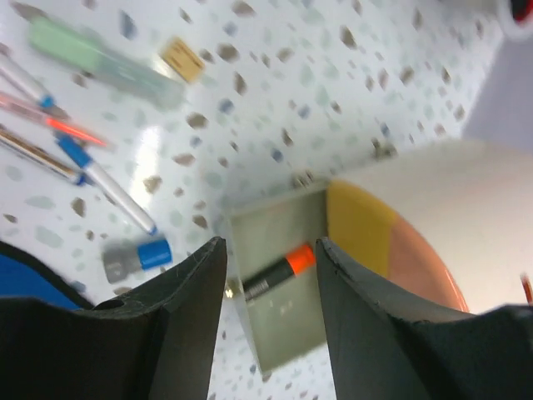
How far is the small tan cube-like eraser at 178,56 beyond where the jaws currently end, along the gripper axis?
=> The small tan cube-like eraser at 178,56: 19.9 cm.
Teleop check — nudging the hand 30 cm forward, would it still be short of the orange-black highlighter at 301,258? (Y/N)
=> N
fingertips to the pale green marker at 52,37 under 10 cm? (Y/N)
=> N
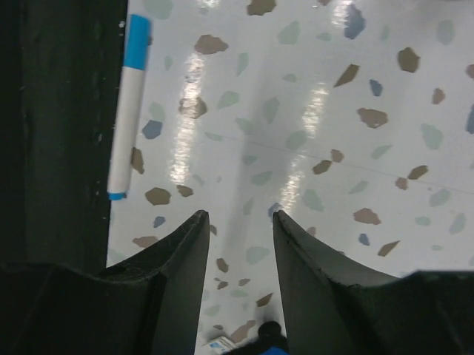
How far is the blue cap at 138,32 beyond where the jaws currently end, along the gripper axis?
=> The blue cap at 138,32: 10.0 cm.
